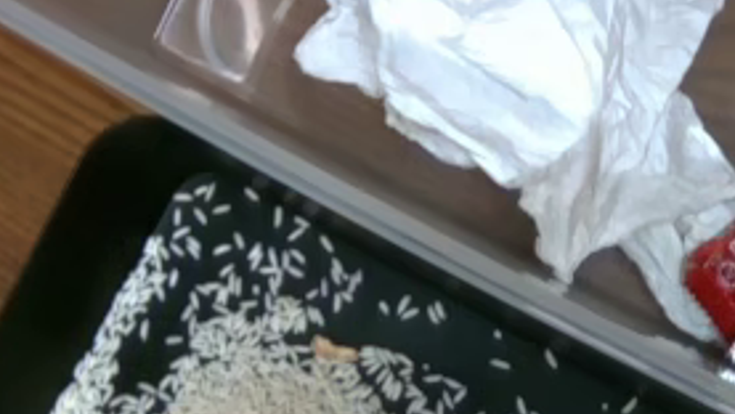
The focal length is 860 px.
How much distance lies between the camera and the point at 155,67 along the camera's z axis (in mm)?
337

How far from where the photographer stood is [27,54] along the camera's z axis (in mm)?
364

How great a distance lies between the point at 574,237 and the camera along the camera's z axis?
247mm

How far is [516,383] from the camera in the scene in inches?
11.10

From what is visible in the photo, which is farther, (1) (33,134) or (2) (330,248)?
(1) (33,134)

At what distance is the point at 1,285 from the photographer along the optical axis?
0.351 metres

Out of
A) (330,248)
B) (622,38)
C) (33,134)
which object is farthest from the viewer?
(33,134)

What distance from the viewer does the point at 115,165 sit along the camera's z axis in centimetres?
30.6

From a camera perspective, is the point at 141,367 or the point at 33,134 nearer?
the point at 141,367

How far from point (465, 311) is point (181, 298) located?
0.340ft

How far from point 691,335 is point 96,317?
0.689ft

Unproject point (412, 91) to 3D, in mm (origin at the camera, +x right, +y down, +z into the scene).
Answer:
(16, -37, 283)

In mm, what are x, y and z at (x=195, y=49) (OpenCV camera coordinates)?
(-60, -56, 338)

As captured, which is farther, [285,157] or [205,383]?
[205,383]

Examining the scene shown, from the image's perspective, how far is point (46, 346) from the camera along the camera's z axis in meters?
0.321

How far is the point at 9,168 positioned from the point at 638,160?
0.787ft

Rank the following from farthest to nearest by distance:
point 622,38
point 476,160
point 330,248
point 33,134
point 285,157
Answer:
point 33,134
point 330,248
point 476,160
point 622,38
point 285,157

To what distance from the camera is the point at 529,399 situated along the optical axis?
0.280m

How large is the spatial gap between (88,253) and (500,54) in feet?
0.516

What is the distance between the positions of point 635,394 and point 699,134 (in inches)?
3.41

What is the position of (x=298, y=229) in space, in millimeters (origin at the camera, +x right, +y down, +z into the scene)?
(-23, 9, 315)

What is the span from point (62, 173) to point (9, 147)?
0.082ft

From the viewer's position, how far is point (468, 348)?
11.37 inches
